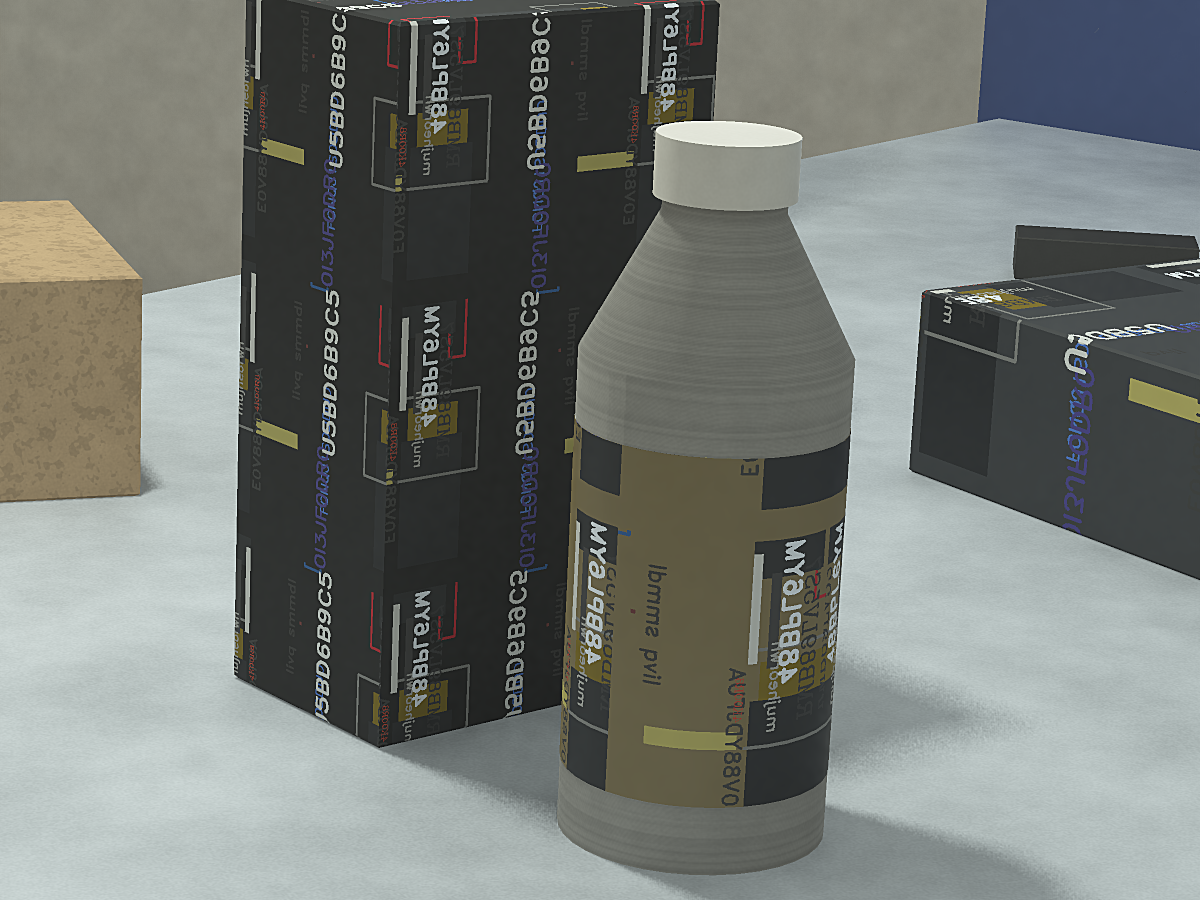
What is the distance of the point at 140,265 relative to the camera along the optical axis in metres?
4.965

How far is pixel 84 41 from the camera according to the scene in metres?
4.902

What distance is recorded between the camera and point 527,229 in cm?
75.8

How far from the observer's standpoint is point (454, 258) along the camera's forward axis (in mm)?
746

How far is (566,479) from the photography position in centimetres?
78.3

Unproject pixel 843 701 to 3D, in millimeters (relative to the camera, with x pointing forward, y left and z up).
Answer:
(811, -58, -60)

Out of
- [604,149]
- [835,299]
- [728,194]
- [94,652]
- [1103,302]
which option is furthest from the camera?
[835,299]

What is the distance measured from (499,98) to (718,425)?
10.9 centimetres

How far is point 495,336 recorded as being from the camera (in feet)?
2.489

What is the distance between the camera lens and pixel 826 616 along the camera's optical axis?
703 mm

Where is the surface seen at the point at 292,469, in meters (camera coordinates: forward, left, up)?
(0.776, 0.071, -0.004)

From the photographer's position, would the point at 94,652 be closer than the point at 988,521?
Yes

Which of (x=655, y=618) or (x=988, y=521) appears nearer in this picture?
(x=655, y=618)

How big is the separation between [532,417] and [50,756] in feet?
0.435

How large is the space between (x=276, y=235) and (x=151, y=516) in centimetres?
18.5

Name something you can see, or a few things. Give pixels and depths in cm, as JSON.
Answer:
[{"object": "bottle", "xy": [707, 525], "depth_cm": 68.2}]

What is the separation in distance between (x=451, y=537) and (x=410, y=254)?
0.224ft

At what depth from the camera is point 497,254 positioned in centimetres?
75.4
